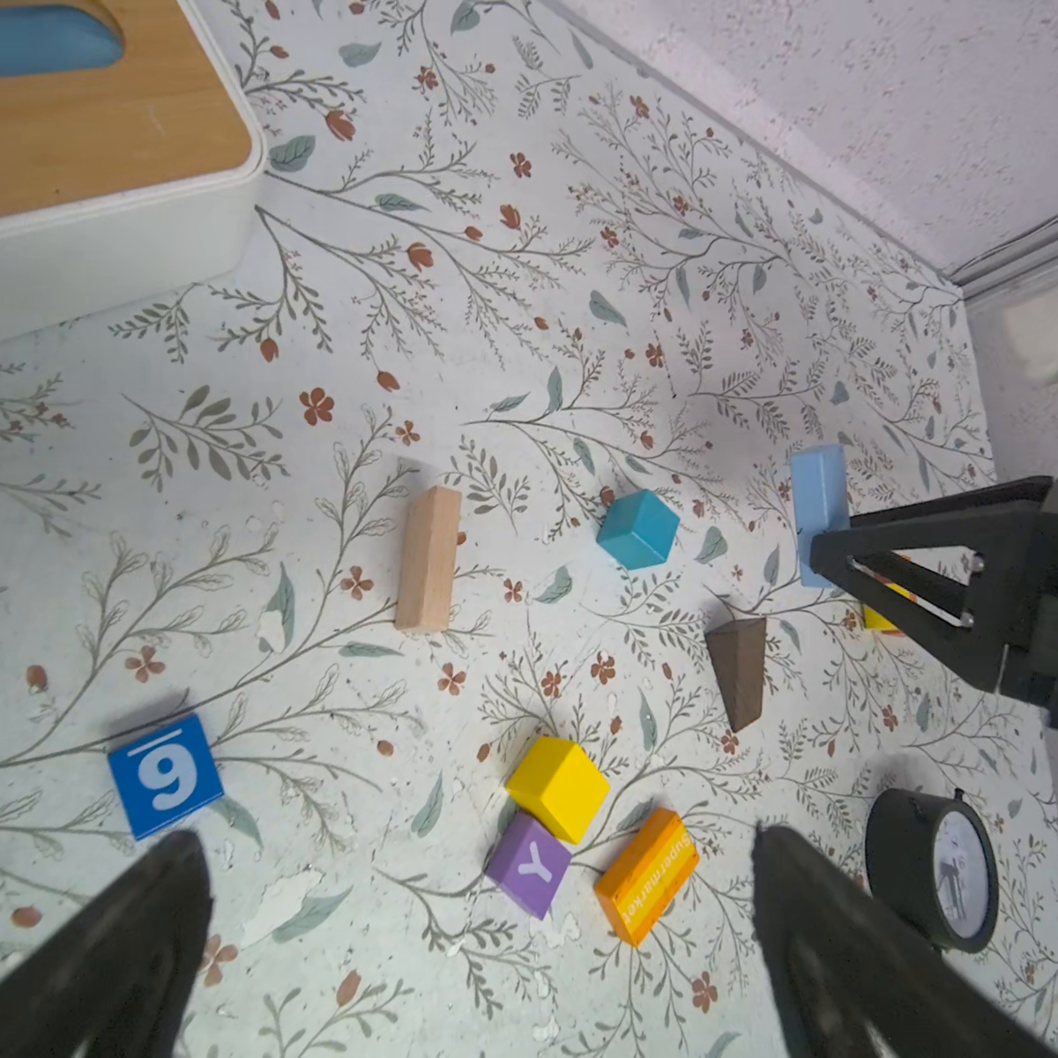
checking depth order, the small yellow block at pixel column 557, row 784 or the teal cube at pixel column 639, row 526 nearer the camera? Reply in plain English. Going with the small yellow block.
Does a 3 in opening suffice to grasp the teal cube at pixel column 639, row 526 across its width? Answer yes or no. yes
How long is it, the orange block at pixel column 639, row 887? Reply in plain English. It's 2.3 in long.
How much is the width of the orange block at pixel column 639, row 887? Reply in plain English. 1.3 in or so.
